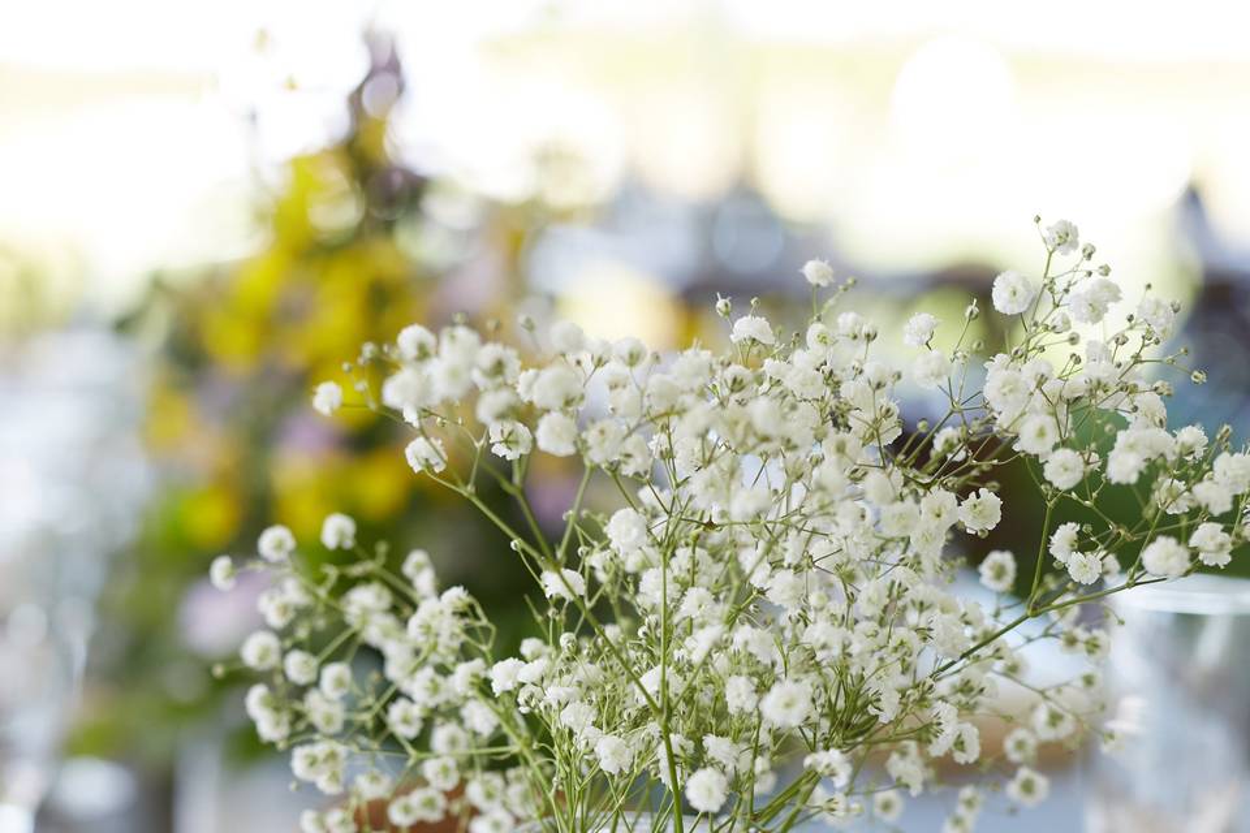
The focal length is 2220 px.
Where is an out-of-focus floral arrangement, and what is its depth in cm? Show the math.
Position in the image: (258, 415)
Edge pixels: (107, 749), (399, 67)
Size in pixels = sqrt((399 - 107)^2 + (749 - 67)^2) = 742 px
Actual size ≈ 42.0 cm
Depth = focal length * actual size / size in pixels = 2220 * 42.0 / 742 = 125.7 cm
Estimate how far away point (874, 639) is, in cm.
77.4
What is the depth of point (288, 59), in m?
1.217
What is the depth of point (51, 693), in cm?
115.4
